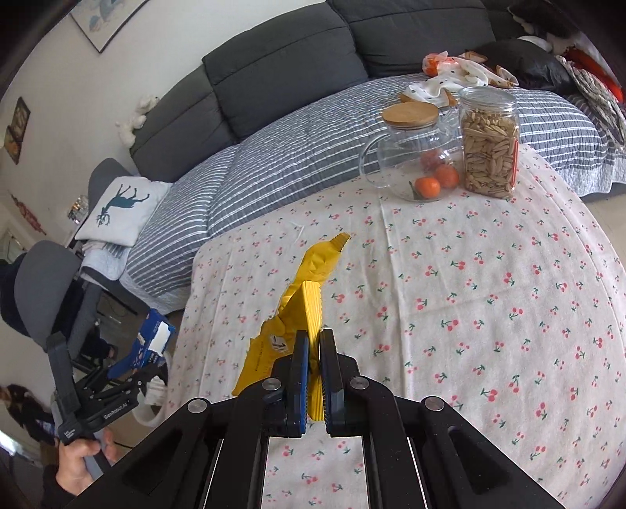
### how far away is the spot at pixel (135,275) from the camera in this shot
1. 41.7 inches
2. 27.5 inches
2

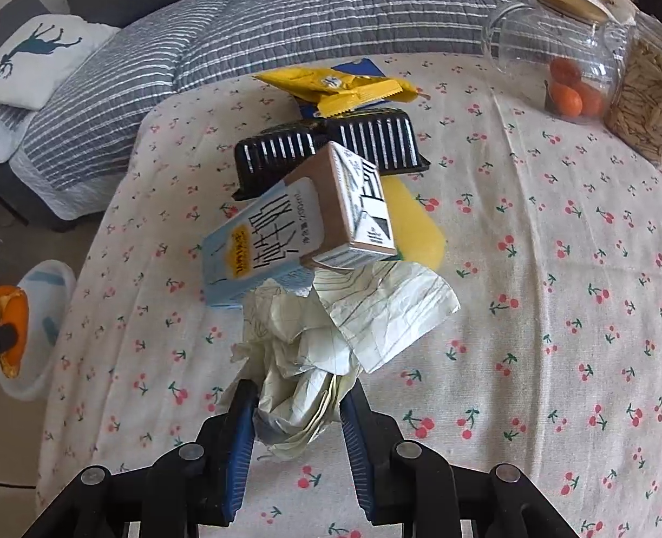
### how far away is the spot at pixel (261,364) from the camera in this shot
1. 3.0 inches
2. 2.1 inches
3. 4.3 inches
3

